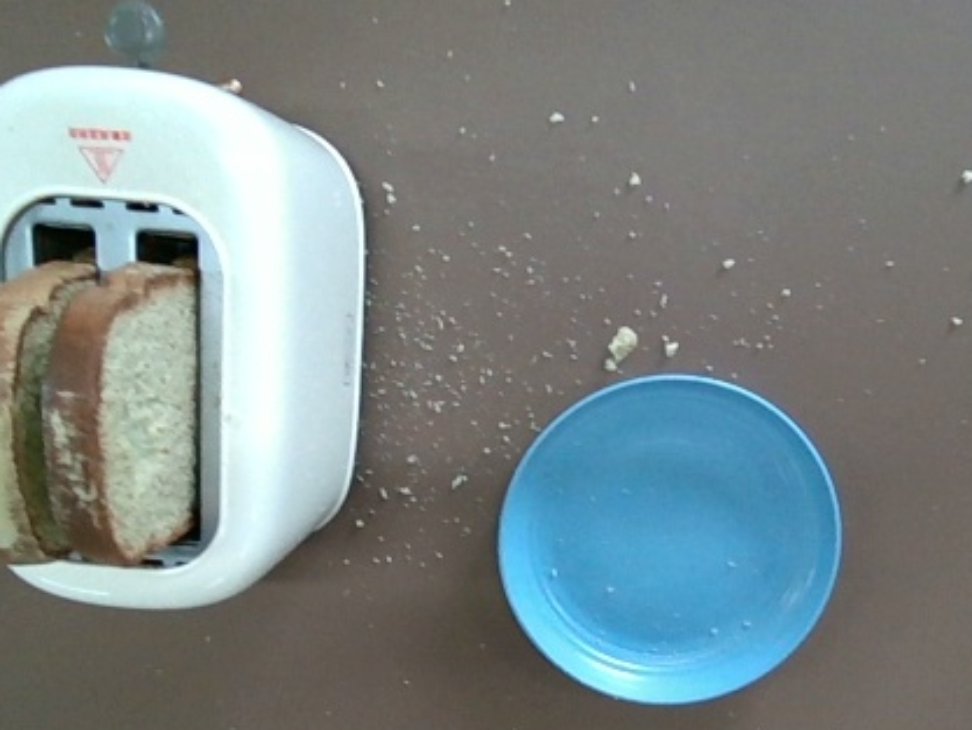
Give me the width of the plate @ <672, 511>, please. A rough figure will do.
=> 8 in
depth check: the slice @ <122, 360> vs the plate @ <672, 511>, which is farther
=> The plate
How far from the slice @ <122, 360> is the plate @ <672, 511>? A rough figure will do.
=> 13 in
